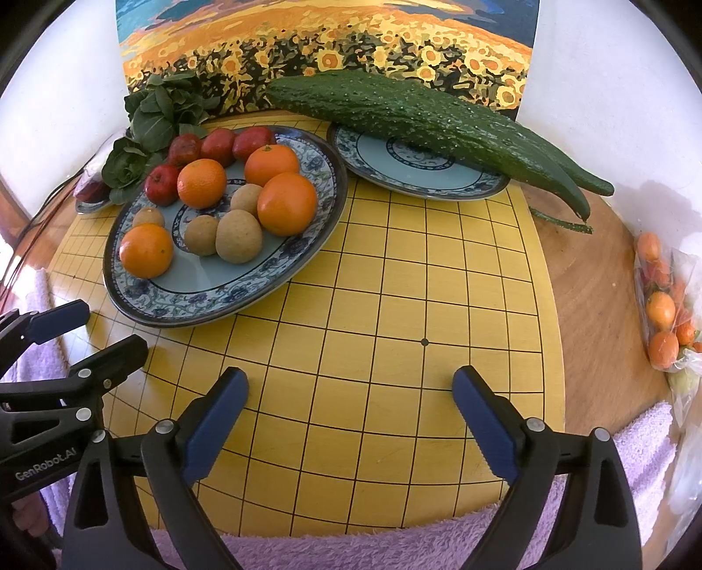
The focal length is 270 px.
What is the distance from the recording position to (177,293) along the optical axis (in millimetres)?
127

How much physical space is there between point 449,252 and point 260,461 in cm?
14.7

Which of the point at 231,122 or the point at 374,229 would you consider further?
the point at 231,122

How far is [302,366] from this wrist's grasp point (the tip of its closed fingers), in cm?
2.6

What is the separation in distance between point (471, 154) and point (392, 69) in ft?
0.500

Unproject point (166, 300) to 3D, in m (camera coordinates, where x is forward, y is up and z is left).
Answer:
(0.123, -0.004, 0.101)

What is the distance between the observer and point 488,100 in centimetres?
21.5

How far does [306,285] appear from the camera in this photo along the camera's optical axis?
0.138 meters

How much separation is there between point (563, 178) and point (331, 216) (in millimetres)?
164

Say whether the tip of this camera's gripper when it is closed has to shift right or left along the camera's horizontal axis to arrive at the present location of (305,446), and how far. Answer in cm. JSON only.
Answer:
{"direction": "left", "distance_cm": 2.1}

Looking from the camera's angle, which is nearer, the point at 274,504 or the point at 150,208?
the point at 274,504

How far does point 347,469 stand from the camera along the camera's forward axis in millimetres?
97

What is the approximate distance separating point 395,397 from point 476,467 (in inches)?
2.12

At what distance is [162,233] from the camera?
120mm

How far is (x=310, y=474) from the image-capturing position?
3.78 inches

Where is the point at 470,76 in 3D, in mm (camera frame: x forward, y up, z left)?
(196, 231, -126)

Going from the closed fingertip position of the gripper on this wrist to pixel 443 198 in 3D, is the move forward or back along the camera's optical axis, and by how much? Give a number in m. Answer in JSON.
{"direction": "forward", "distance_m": 0.020}

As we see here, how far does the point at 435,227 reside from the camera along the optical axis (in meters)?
0.157

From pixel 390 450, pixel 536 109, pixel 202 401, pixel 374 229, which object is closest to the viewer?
pixel 202 401

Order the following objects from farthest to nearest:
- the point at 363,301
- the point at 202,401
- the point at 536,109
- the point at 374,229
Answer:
1. the point at 536,109
2. the point at 374,229
3. the point at 363,301
4. the point at 202,401

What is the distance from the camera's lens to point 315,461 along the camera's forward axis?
0.099m

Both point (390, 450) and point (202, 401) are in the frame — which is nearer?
point (202, 401)

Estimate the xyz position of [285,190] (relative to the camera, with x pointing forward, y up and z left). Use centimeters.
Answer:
(12.2, 5.0, 3.2)

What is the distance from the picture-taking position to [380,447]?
10.2 centimetres

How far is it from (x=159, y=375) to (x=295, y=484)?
0.293 ft

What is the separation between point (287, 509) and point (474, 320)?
5.06 inches

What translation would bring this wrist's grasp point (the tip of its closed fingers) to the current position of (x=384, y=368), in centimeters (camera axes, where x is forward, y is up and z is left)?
(-1.1, 0.3, -1.4)
